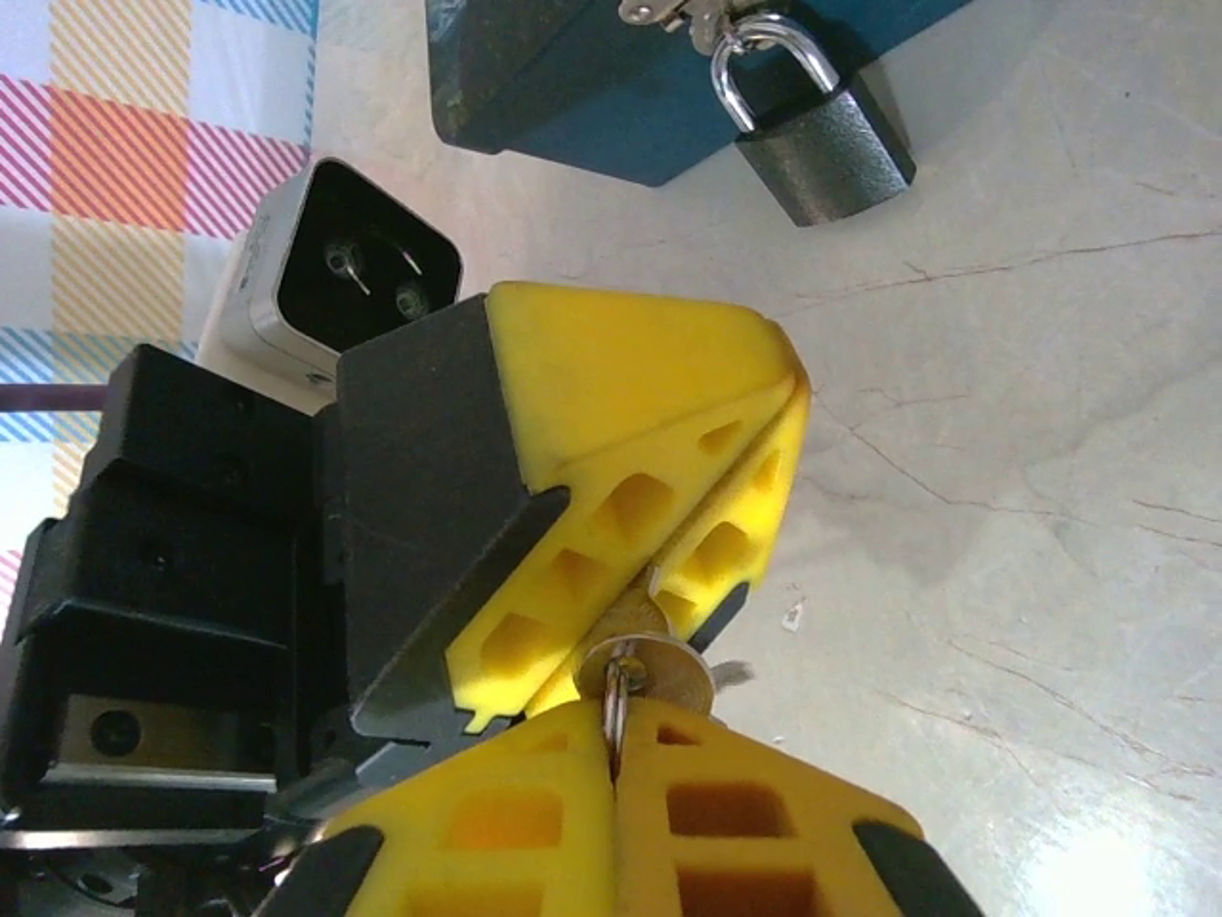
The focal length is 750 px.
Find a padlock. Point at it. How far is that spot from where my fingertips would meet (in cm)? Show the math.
Where the fingertips would meet: pixel (614, 744), depth ≈ 9.3 cm
Padlock: pixel (829, 153), depth ≈ 16.6 cm
Ahead = object depth − fingertip depth = 16.6 − 9.3 = 7.3 cm
Right of the fingertips ≈ 4.9 cm
Down from the fingertips ≈ -10.3 cm
Distance = √(ahead² + right² + down²) = √(7.3² + 4.9² + (-10.3)²) = 13.5 cm
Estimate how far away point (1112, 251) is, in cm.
14.1
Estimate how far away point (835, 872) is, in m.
0.057
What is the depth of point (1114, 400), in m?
0.141
